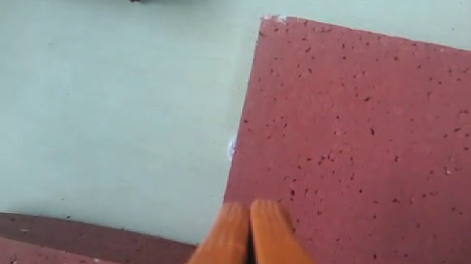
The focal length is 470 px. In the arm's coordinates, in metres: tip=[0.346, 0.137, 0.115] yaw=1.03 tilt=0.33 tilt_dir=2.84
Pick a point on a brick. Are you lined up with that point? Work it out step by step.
Brick: at (411, 155)
Going straight down, the gripper lands at: (264, 177)
Error right in the picture: about 0.062 m
Error up in the picture: about 0.012 m
Picture right, in the arm's axes = (cos(yaw), sin(yaw)) = (cos(1.03), sin(1.03)) = (0.515, 0.857)
Picture up, in the arm's axes = (-sin(yaw), cos(yaw)) = (-0.857, 0.515)
Move = error right * picture right + error up * picture up = 0.062 * (0.515, 0.857) + 0.012 * (-0.857, 0.515) = (0.022, 0.059) m
Target = tip + move = (0.346, 0.137) + (0.022, 0.059) = (0.368, 0.196) m
Length of the move = sqrt(0.022^2 + 0.059^2) = 0.063 m
Lined up (within 0.02 m)? 0.063 >= 0.02, so no
